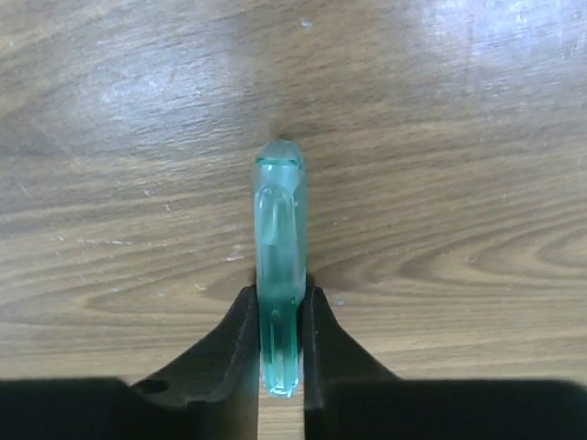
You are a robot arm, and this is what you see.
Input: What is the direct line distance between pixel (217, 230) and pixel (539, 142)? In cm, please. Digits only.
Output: 9.0
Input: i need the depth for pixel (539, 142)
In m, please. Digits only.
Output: 0.112
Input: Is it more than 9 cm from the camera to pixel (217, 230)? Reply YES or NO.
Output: YES
